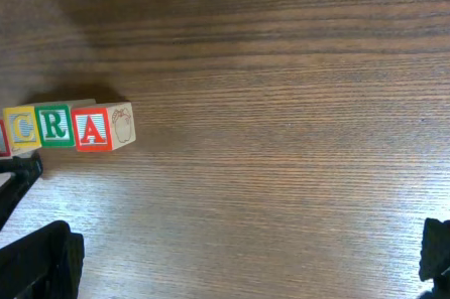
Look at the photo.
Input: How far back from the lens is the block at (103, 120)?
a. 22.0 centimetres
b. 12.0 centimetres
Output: a
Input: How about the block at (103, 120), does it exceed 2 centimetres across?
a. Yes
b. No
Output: a
